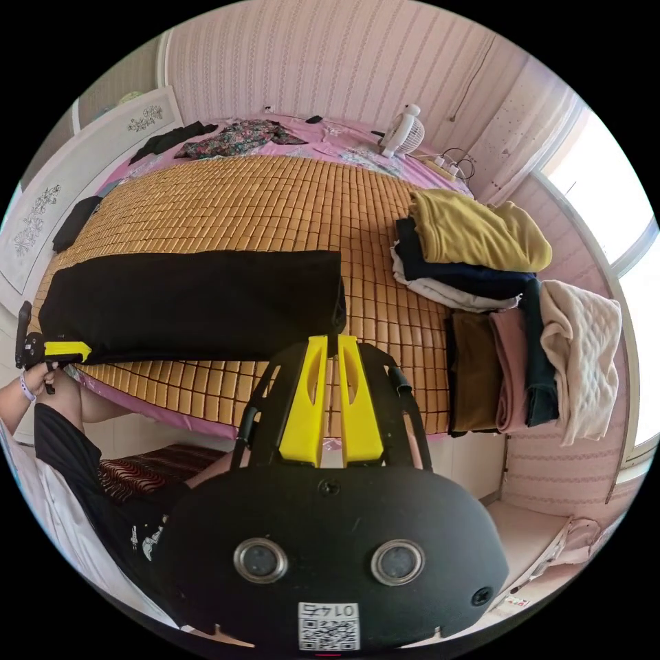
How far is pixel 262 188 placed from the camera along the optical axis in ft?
1.39

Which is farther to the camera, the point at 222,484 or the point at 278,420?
the point at 278,420

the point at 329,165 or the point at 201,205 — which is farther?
the point at 329,165

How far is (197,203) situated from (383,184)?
1.879ft

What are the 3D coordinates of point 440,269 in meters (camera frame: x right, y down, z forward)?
(0.189, -0.109, 0.281)

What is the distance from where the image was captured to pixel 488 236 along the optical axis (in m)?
0.24

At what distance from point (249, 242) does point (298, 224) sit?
0.11m

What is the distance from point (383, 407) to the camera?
0.07m

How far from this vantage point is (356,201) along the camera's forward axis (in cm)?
44.3

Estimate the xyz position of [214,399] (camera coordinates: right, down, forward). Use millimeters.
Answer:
(-168, 94, 247)

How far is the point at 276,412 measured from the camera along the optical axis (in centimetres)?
7.1

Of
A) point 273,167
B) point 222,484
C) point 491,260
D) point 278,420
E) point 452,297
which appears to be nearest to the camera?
point 222,484

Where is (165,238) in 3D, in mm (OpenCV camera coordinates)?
(-400, -238, 336)

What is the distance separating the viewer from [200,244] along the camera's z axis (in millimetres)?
341

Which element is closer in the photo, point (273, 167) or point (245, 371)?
point (245, 371)

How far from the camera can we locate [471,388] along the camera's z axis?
0.859ft

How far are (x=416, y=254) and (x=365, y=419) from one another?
325 mm

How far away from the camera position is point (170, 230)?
0.35 meters

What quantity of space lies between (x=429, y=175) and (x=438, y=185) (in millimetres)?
90

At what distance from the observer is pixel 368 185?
1.601ft

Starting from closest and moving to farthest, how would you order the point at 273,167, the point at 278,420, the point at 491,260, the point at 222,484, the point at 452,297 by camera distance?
the point at 222,484, the point at 278,420, the point at 491,260, the point at 452,297, the point at 273,167

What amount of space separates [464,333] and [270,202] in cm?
52.1
